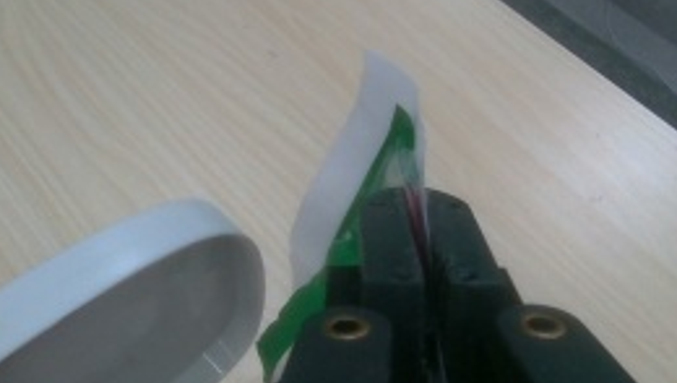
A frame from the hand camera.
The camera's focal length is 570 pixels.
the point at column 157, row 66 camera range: 37 cm
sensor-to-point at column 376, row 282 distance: 8 cm
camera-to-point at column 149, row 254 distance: 10 cm
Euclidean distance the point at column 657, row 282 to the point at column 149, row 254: 32 cm
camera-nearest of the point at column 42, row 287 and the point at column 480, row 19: The point at column 42, row 287
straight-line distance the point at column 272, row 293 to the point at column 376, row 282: 22 cm
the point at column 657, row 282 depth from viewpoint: 33 cm
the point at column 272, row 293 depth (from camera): 29 cm
